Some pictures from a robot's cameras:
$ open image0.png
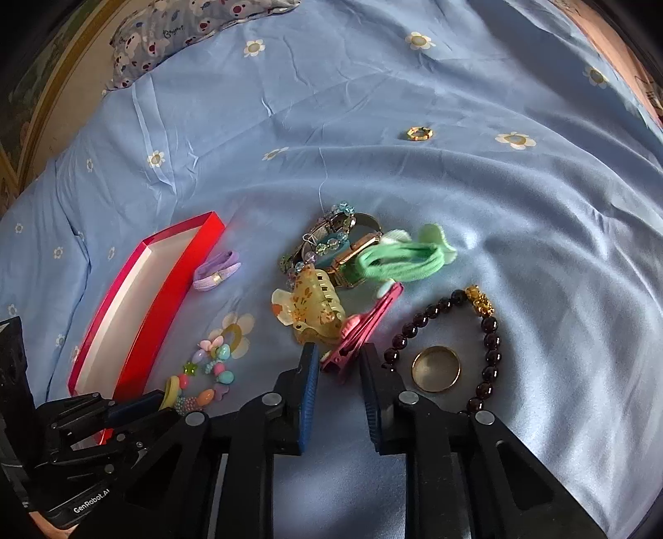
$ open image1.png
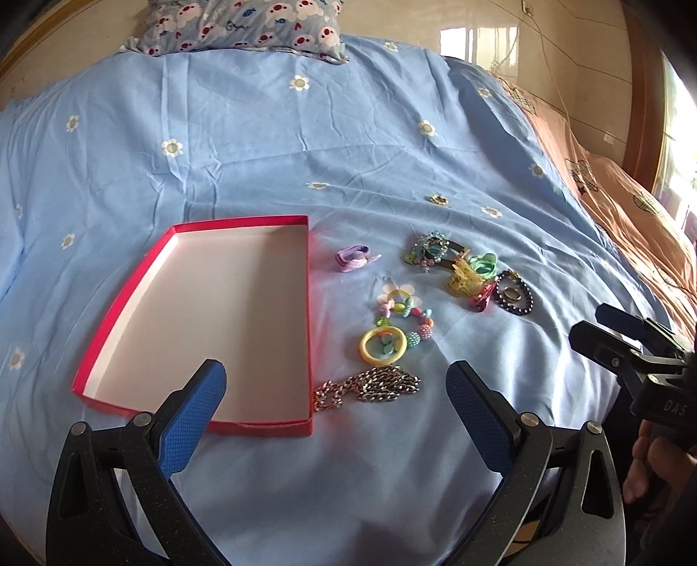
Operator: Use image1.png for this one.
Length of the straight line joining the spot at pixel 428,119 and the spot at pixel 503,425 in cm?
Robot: 69.5 cm
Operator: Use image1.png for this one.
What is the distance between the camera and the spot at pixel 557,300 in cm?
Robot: 25.0 cm
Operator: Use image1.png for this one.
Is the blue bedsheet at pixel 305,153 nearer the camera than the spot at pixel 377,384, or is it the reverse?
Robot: the spot at pixel 377,384
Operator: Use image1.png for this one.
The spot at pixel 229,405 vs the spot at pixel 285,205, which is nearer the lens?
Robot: the spot at pixel 229,405
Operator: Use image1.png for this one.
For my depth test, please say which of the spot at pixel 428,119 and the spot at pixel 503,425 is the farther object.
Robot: the spot at pixel 428,119
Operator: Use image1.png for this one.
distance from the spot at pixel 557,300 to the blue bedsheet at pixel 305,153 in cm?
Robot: 53.1 cm
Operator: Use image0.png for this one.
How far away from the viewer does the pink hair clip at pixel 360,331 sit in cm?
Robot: 12.1 cm
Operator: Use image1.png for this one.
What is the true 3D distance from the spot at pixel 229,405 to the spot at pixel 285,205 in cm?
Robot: 31.9 cm
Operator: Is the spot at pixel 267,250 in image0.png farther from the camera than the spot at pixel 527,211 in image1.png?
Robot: nope
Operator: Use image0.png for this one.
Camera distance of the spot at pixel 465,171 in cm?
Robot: 16.0 cm
